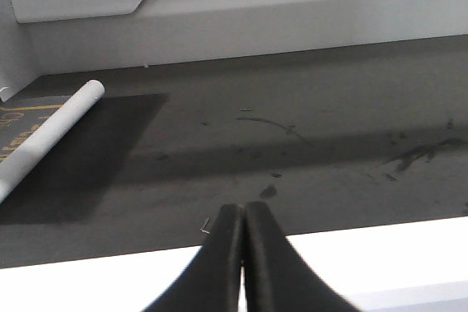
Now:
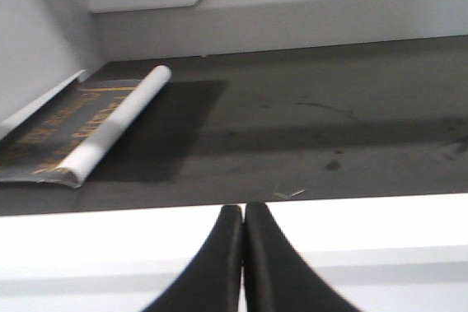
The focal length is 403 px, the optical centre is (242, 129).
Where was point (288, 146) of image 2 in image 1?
[223, 170]
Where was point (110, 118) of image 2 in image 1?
[23, 146]
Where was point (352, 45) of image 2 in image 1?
[300, 52]
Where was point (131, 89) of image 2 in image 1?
[58, 107]
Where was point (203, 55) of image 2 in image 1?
[146, 65]
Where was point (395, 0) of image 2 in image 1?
[341, 6]
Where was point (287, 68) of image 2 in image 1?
[232, 79]
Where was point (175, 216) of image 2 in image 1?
[77, 271]
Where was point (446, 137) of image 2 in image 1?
[388, 153]
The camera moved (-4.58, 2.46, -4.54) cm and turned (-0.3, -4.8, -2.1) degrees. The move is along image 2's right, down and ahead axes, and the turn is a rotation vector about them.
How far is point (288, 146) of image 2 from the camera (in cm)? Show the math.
Match in image 1: (223, 170)
Lens distortion: small
Without the rotation = (223, 170) rotated by (0.3, 4.8, 2.1) degrees = (255, 168)
Disparity in x = 255 - 288 = -33 px
Pixels from centre = 255 - 242 = 13 px
Depth = (focal length · move right - pixels from centre · move ahead) / disparity = (403 · (-4.58) - 13 · (-4.54)) / (-33) = (-1845.74 - (-59.02)) / (-33) = -1786.72 / (-33) = 54.1 cm
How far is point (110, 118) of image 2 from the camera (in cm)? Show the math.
Match in image 1: (23, 146)
Lens distortion: small
Without the rotation = (23, 146) rotated by (0.3, 4.8, 2.1) degrees = (65, 136)
Disparity in x = 65 - 110 = -45 px
Pixels from centre = 65 - 242 = -177 px
Depth = (focal length · move right - pixels from centre · move ahead) / disparity = (403 · (-4.58) - (-177) · (-4.54)) / (-45) = (-1845.74 - 803.58) / (-45) = -2649.32 / (-45) = 58.9 cm
